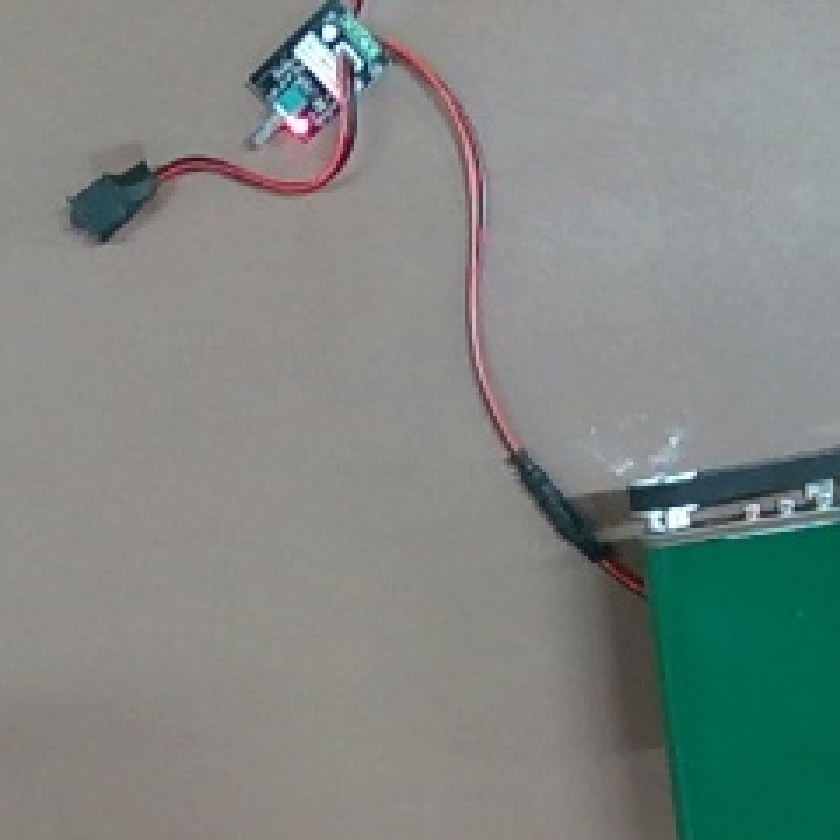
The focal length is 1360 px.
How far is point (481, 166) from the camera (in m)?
0.58
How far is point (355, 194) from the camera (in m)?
0.58
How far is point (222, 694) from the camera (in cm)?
61.3
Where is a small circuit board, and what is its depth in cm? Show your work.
Pixel: (334, 54)
Opposite edges: (252, 140), (365, 26)
Span in the image = sqrt((365 - 252)^2 + (140 - 26)^2) = 161 px
Real span: about 6.6 cm
Depth = focal length * real span / span in the image = 1360 * 6.6 / 161 = 55.8 cm
